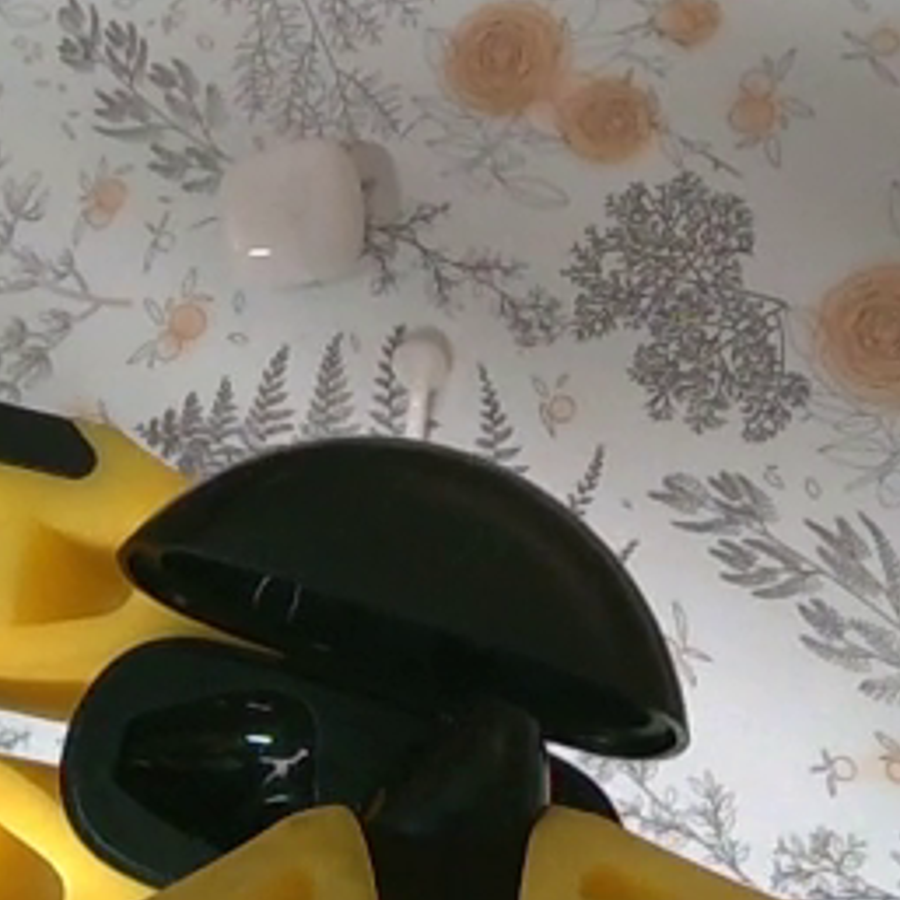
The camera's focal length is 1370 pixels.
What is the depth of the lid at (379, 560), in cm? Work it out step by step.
Actual span ≈ 4.0 cm
Opposite edges: (177, 498), (666, 648)
Apparent span = √((666 − 177)² + (648 − 498)²) = 511 px
Distance = focal length × actual span / apparent span = 1370 × 4.0 / 511 = 10.7 cm
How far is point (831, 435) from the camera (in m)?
0.363
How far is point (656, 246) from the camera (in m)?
0.395
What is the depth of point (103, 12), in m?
0.485
